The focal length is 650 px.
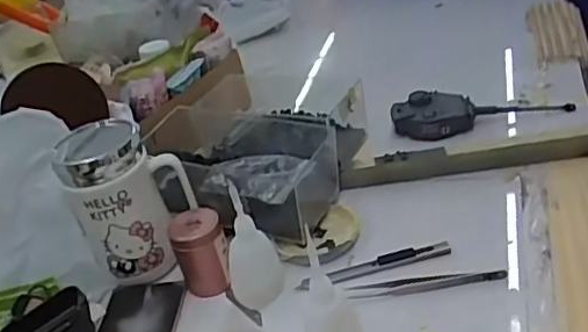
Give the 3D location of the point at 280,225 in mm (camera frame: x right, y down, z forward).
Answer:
(-13, 55, 603)

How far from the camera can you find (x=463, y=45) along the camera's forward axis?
1222 millimetres

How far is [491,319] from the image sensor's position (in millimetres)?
479

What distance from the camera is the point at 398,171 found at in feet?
2.106

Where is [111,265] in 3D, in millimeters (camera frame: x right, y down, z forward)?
(-162, 88, 579)

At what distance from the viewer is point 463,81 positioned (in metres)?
1.268

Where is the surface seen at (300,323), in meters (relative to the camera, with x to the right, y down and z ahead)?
(0.005, 0.124, 0.514)

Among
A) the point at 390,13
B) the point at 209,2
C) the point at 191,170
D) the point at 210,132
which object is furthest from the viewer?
the point at 209,2

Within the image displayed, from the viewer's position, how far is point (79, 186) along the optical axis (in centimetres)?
54.7

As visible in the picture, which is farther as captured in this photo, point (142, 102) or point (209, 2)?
point (209, 2)

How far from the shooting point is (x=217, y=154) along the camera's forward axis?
70.5cm

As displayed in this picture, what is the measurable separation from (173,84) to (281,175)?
0.712 feet

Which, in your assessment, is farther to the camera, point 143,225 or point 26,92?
point 26,92

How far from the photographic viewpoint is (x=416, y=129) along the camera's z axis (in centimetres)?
70.5

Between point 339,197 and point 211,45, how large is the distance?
0.292 metres

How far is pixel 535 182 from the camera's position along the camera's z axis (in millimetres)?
609

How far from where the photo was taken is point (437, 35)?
1.140m

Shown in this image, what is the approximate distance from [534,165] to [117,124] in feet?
1.292

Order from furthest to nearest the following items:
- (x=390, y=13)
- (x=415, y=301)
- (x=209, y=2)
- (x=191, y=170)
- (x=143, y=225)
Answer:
1. (x=209, y=2)
2. (x=390, y=13)
3. (x=191, y=170)
4. (x=143, y=225)
5. (x=415, y=301)

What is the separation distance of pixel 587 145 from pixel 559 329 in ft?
0.759

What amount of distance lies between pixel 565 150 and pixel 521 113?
0.307 ft

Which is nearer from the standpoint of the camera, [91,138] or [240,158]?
[91,138]

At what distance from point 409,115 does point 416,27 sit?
1.445 ft
